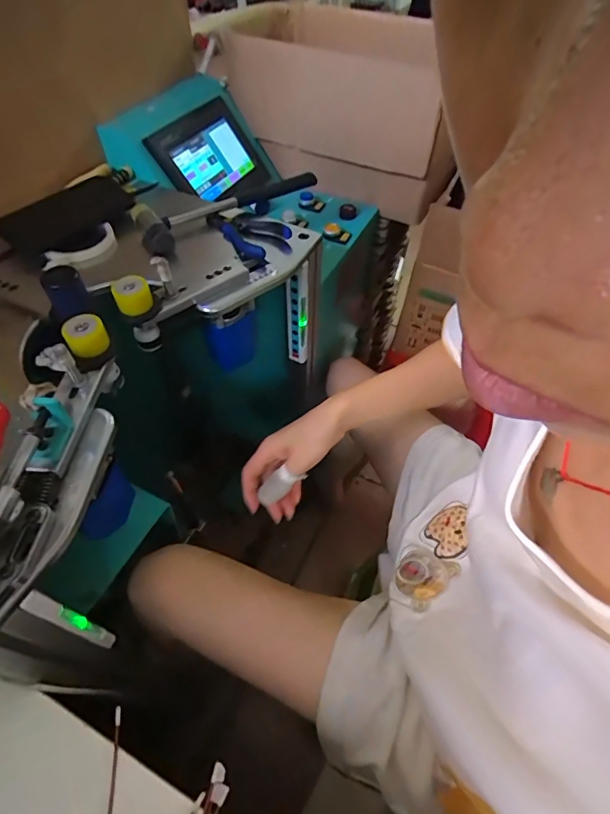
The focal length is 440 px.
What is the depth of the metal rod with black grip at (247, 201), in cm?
60.7
